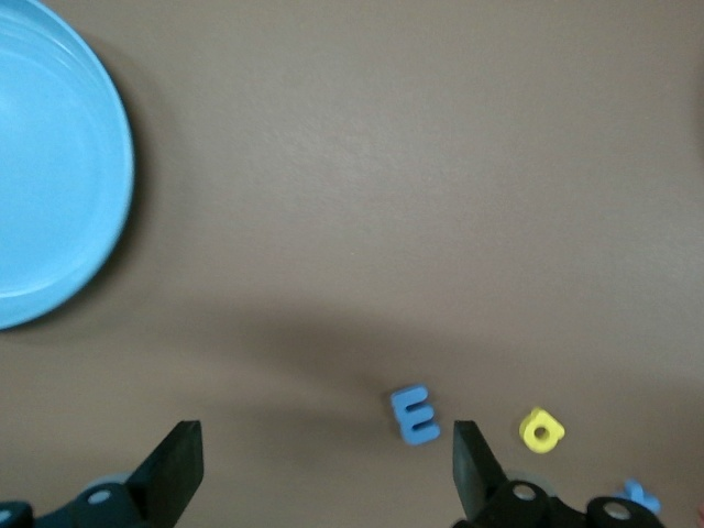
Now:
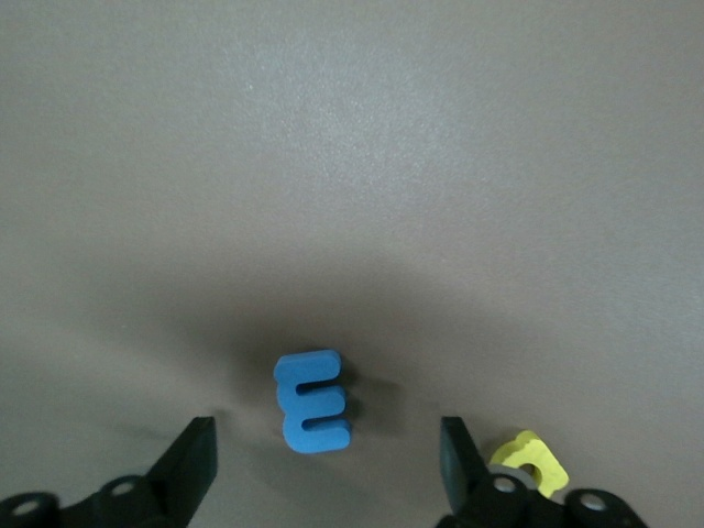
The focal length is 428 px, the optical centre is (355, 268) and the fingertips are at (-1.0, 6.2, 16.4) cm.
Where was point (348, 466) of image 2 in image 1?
[441, 448]
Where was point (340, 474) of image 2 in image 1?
[437, 453]
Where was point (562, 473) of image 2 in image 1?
[561, 428]
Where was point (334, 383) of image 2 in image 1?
[426, 402]
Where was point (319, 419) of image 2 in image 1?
[421, 424]
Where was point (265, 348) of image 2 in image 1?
[385, 387]
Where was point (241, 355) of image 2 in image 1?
[371, 396]
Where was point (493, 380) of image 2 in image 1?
[511, 382]
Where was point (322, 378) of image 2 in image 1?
[419, 401]
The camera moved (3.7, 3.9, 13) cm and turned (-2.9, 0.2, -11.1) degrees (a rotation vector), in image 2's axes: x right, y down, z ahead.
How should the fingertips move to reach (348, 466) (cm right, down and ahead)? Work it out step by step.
Same point in image 1: (441, 448)
Lens distortion: small
Without the rotation = (441, 448) rotated by (2.9, -0.2, 11.1) degrees = (404, 436)
Disparity in x = 404 − 348 = 56 px
Pixels from centre = 404 − 355 = 49 px
Depth = (focal length × move right − pixels from centre × move ahead) / disparity = (428 × 3.7 − 49 × 13) / 56 = (1583.6 − 637) / 56 = 946.6 / 56 = 16.9 cm
Right of the camera = (x − centre x) × depth / focal length = (348 − 355) × 16.9 / 428 = -0.3 cm
Down from the camera = (y − centre y) × depth / focal length = (466 − 268) × 16.9 / 428 = 7.8 cm
From the fingertips = (right, down, depth) − fingertips = (-0.3, 7.8, 16.9) − (-1.0, 6.2, 16.4) = (0.7, 1.6, 0.5) cm
Would closing now pinch that exact spot? maybe
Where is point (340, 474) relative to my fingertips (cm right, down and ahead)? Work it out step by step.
Same point in image 1: (437, 453)
Lens distortion: small
Without the rotation = (437, 453) rotated by (2.9, -0.2, 11.1) degrees = (399, 440)
Disparity in x = 399 − 340 = 59 px
Pixels from centre = 399 − 355 = 44 px
Depth = (focal length × move right − pixels from centre × move ahead) / disparity = (428 × 3.7 − 44 × 13) / 59 = (1583.6 − 572) / 59 = 1011.6 / 59 = 17.1 cm
Right of the camera = (x − centre x) × depth / focal length = (340 − 355) × 17.1 / 428 = -0.6 cm
Down from the camera = (y − centre y) × depth / focal length = (474 − 268) × 17.1 / 428 = 8.2 cm
From the fingertips = (right, down, depth) − fingertips = (-0.6, 8.2, 17.1) − (-1.0, 6.2, 16.4) = (0.4, 2.0, 0.7) cm
Would closing now pinch that exact spot? no
